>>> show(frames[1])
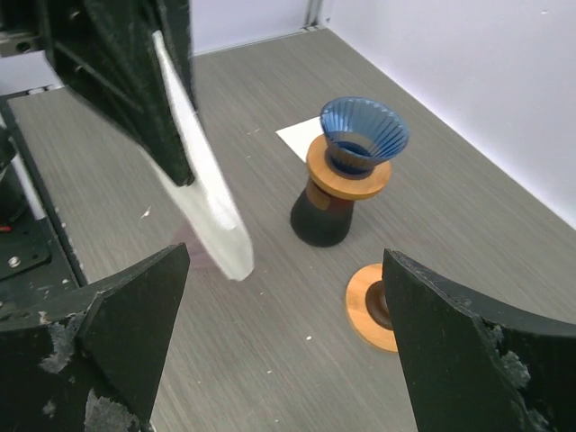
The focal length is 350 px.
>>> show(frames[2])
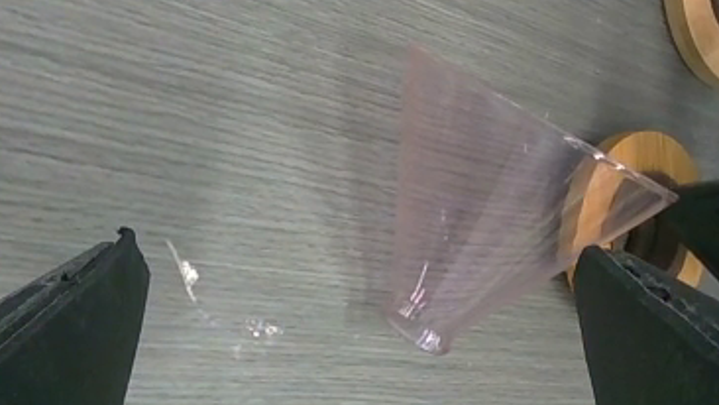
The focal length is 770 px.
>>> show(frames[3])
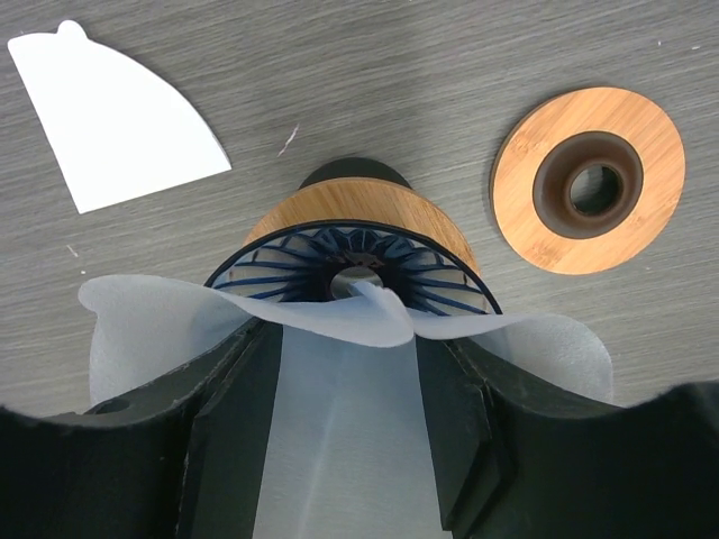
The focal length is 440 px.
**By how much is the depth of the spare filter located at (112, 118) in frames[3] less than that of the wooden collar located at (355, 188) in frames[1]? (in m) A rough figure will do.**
0.09 meters

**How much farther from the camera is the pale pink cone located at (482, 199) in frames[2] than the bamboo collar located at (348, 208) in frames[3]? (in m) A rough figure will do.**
0.18 meters

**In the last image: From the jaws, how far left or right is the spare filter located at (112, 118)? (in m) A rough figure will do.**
0.16 meters left

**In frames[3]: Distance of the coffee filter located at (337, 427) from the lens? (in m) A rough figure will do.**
Around 0.15 meters

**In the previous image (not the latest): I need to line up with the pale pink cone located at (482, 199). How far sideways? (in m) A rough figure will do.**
0.05 meters right

